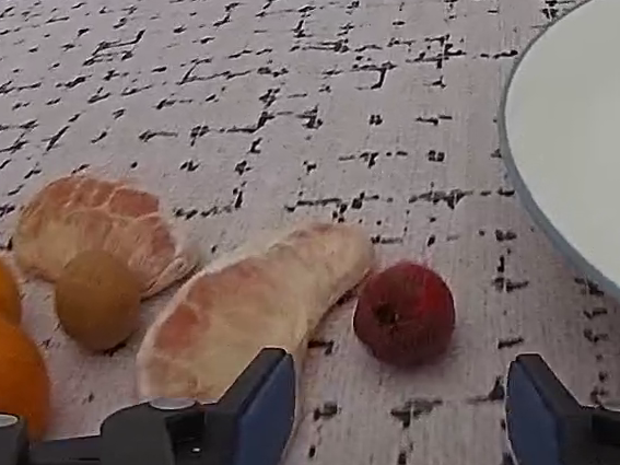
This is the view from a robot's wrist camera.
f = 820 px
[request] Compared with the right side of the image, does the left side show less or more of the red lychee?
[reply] less
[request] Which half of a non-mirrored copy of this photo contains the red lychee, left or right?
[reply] right
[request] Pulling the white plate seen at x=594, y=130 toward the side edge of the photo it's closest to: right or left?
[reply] right
